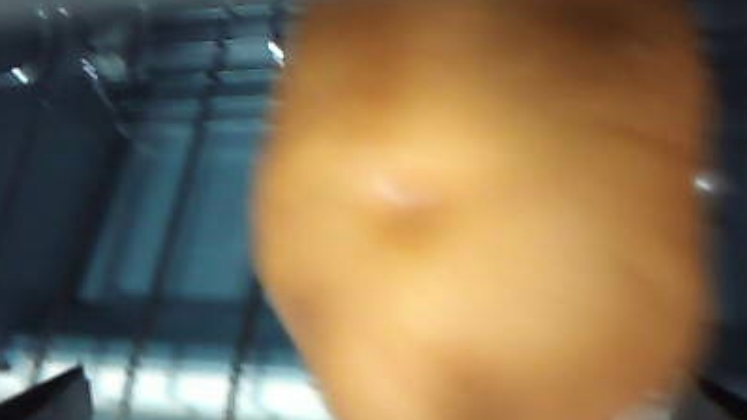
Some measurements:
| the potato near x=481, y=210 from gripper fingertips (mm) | 49 |
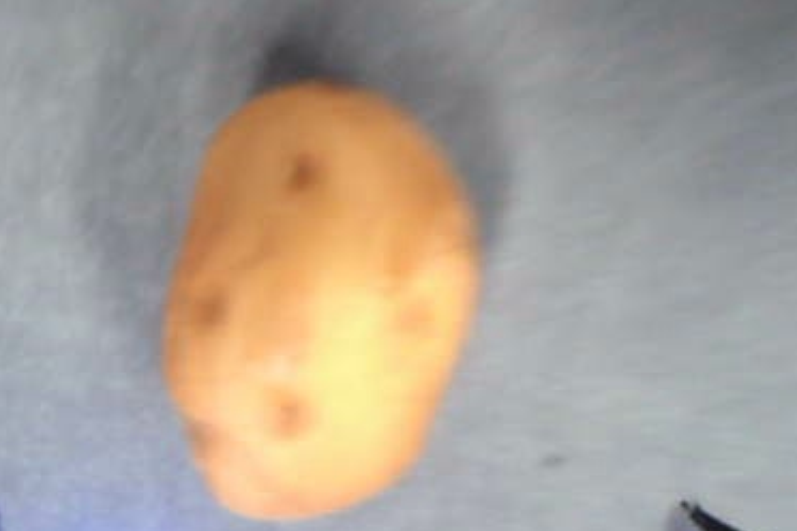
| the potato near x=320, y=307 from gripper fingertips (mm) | 65 |
